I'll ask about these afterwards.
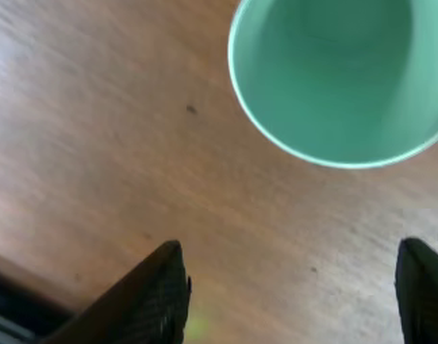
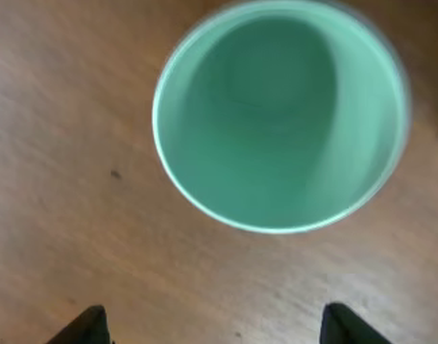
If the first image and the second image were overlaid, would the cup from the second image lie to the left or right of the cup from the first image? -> Left
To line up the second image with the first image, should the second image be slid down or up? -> Up
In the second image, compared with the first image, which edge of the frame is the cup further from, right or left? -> Right
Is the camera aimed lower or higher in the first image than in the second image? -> Lower
